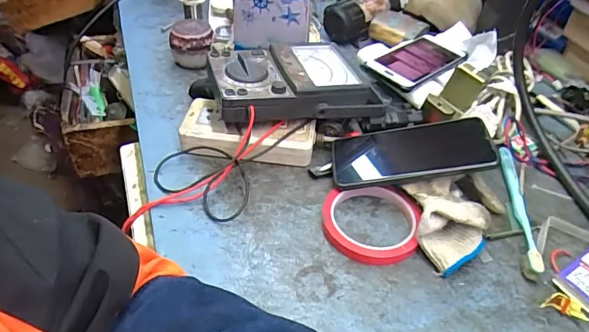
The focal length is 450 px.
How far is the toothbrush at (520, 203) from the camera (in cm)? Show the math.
Edges: (501, 146), (538, 273)
Physical size across the line of sight ≈ 13.7 cm
Size in the image = √((538 − 501)² + (273 − 146)²) = 132 px
Depth = focal length × physical size / size in the image = 450 × 13.7 / 132 = 46.7 cm
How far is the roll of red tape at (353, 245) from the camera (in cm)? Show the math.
Edges: (321, 219), (420, 219)
Physical size across the line of sight ≈ 9.7 cm
Size in the image = 420 − 321 = 99 px
Depth = focal length × physical size / size in the image = 450 × 9.7 / 99 = 44.1 cm
